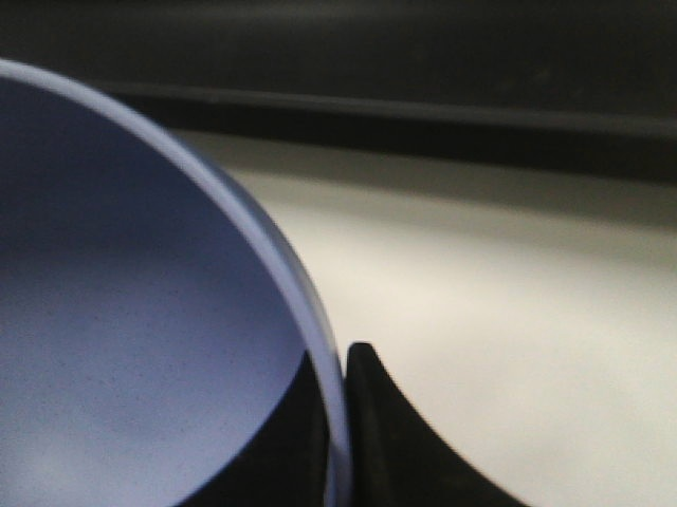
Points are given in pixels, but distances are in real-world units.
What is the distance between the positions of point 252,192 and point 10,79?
0.28 meters

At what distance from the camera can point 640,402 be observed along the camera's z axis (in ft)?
0.98

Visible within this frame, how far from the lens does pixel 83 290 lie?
14.5cm

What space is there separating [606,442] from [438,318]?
119 millimetres

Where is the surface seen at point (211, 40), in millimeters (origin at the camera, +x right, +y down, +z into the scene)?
(-82, -126, 324)

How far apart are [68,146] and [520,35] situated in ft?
0.73

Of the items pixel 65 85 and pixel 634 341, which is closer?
pixel 65 85

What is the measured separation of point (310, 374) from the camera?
0.10 metres

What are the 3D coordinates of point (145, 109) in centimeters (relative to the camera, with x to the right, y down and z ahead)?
(-12.5, -8.4, 32.9)

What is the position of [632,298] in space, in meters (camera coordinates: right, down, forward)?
(0.163, 0.031, 0.294)

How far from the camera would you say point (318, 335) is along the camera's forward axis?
0.10m

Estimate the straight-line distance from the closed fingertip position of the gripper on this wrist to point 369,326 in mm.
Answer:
245

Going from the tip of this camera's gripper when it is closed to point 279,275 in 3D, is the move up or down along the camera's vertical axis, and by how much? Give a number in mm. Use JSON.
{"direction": "up", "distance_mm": 25}

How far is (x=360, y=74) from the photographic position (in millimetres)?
284

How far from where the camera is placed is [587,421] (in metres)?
0.31

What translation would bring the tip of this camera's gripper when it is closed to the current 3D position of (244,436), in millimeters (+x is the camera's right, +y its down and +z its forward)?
(-27, 21, 25)

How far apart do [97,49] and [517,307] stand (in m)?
0.33

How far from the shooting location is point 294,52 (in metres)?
0.30

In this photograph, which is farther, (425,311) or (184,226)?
(425,311)

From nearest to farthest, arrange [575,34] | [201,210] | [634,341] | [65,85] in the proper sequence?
[65,85], [201,210], [575,34], [634,341]

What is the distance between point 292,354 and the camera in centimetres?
13.5

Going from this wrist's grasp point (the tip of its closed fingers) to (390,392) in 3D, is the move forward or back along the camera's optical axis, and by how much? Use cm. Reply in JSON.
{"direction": "back", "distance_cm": 2.6}

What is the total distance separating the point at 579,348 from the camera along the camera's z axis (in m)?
0.31

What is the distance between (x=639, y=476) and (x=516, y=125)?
8.66 inches

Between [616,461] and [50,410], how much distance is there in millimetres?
303

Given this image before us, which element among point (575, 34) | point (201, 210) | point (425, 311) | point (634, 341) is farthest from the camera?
point (425, 311)

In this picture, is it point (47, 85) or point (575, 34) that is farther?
point (575, 34)
